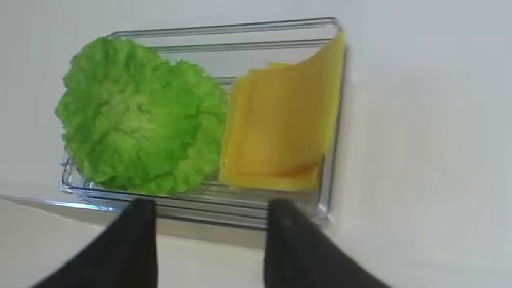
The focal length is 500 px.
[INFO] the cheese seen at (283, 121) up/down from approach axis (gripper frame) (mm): down by 46
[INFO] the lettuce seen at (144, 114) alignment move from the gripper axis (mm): left by 51, down by 61
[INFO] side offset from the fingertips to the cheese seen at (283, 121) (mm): right by 49
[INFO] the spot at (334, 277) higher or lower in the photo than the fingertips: lower
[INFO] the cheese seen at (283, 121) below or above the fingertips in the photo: above
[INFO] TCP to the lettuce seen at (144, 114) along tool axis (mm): 261
